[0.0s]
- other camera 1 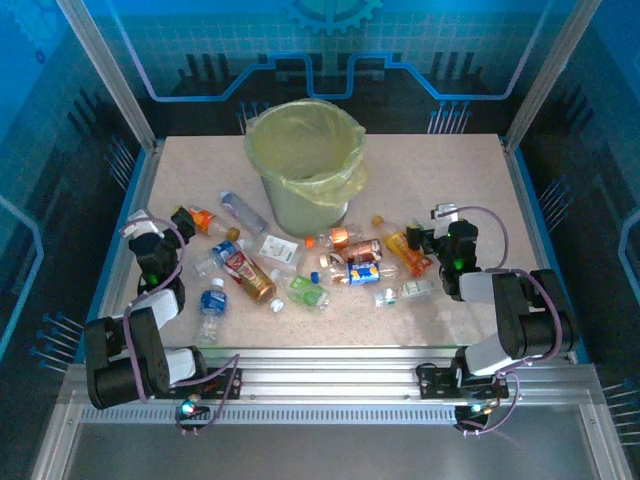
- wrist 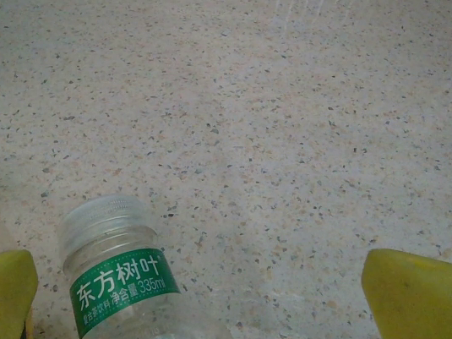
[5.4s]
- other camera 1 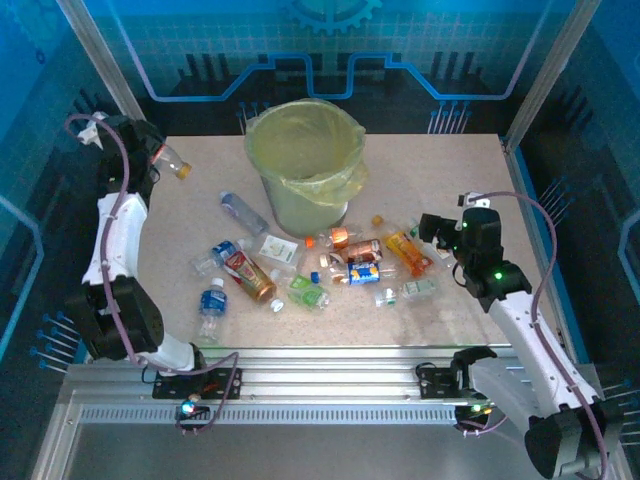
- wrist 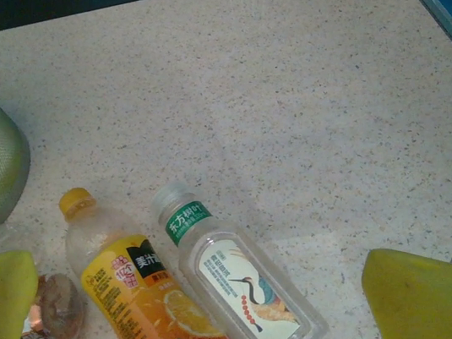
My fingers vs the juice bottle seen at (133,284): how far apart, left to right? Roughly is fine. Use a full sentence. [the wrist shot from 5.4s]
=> Laterally, the juice bottle seen at (133,284) lies away from the gripper tips by 0.05 metres left.
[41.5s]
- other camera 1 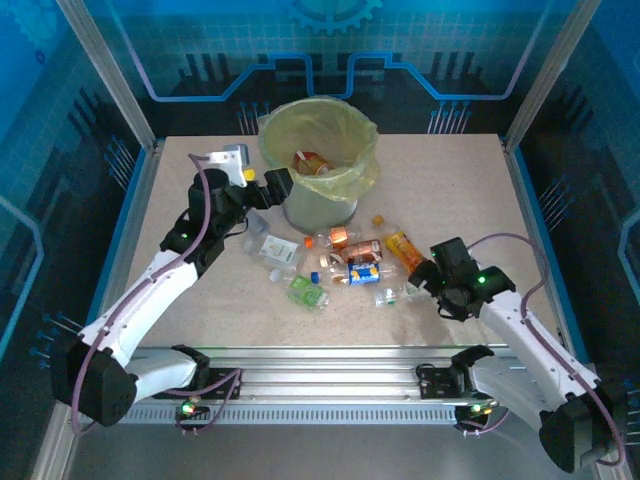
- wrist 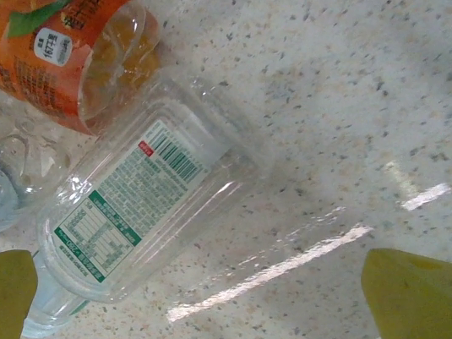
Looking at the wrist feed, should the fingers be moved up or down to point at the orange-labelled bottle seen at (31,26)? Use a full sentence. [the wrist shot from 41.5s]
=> In image space, the end effector points at the orange-labelled bottle seen at (31,26) after moving up.
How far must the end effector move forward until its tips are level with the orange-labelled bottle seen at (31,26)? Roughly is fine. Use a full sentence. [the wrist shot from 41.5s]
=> Depth-wise, along the approach, the orange-labelled bottle seen at (31,26) lies in front of the fingers by 0.06 metres.
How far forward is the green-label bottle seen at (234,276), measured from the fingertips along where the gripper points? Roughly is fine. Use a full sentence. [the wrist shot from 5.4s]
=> The approach-axis offset between the TCP and the green-label bottle seen at (234,276) is 0.10 metres.
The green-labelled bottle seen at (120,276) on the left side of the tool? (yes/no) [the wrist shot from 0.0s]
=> Yes.
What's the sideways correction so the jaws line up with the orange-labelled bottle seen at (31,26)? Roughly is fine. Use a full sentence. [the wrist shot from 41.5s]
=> The arm's lateral step to align the jaws with the orange-labelled bottle seen at (31,26) is 0.06 metres left.
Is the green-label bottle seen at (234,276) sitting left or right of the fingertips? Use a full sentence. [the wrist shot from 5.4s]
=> Measured against the claw, the green-label bottle seen at (234,276) lies right.
